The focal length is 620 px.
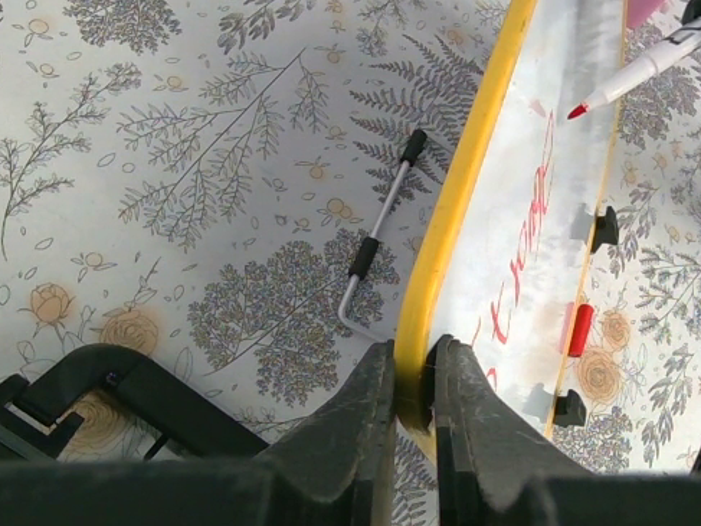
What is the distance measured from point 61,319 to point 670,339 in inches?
16.56

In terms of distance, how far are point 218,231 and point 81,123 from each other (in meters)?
0.091

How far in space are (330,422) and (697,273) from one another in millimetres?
506

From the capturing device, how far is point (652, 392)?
0.442 meters

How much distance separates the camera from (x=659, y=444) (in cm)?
42.9

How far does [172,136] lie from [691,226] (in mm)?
426

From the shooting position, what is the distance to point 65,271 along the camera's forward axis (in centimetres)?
33.0

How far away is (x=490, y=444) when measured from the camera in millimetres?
80

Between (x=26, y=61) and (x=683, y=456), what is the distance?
0.498 metres

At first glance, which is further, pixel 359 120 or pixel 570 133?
pixel 359 120

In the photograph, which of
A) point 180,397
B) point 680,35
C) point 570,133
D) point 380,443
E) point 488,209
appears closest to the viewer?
point 380,443

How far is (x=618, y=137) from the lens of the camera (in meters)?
0.510

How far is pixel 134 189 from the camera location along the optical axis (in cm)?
35.4

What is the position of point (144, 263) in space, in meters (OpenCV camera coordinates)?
(-0.107, 0.000, 0.345)

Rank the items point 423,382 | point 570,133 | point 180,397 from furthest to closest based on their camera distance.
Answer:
1. point 180,397
2. point 570,133
3. point 423,382

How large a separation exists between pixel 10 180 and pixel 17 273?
4.8 cm

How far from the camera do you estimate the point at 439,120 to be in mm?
445

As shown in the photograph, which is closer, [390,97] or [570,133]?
[570,133]

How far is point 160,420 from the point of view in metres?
0.301

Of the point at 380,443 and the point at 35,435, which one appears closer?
the point at 380,443

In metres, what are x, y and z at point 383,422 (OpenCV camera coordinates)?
(0.005, 0.024, 0.092)

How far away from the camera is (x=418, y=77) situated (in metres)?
0.449

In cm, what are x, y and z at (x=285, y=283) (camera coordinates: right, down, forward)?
(-3.6, 1.2, 36.8)
